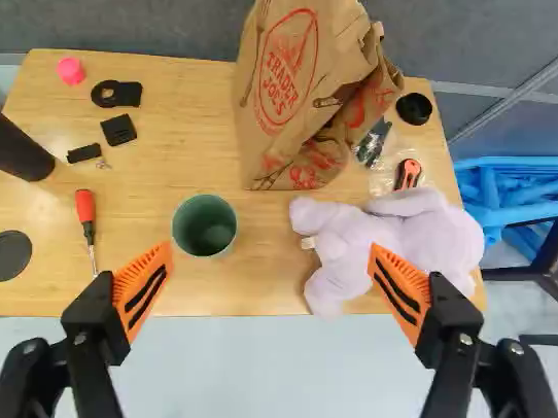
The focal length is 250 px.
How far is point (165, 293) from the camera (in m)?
0.453
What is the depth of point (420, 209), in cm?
37.8
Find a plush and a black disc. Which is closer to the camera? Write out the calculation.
Plush: pixel (412, 222), depth ≈ 38.3 cm
Black disc: pixel (5, 256), depth ≈ 44.5 cm
Compare the depths: 38.3 < 44.5
Closer to the camera: plush
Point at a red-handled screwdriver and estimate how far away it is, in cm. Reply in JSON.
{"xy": [85, 207], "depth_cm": 46.7}
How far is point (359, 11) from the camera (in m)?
0.292
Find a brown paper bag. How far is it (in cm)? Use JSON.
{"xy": [312, 63], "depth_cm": 36.5}
